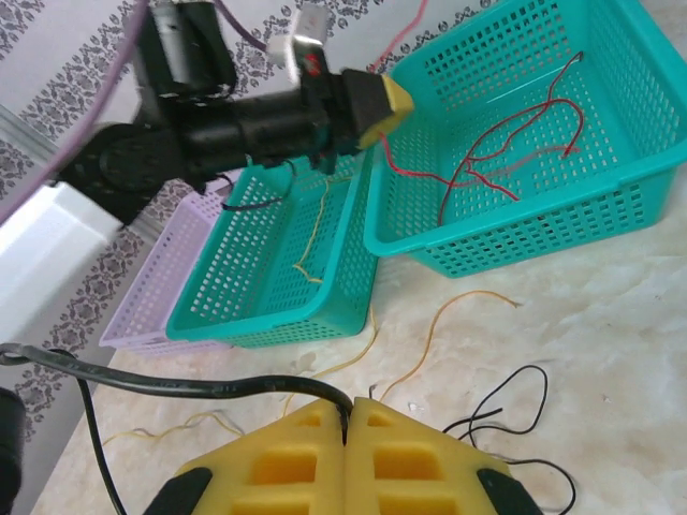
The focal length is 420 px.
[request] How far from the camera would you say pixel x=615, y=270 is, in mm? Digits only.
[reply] 344
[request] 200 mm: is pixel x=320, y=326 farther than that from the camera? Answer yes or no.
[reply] Yes
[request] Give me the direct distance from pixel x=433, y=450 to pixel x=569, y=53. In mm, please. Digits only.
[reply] 586
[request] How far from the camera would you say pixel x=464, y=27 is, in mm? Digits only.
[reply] 522
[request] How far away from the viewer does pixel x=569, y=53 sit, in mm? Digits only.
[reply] 509
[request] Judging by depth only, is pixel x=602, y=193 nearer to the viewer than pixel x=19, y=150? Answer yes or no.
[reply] Yes
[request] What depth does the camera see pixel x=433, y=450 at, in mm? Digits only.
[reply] 70
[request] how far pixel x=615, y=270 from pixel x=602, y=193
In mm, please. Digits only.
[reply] 100
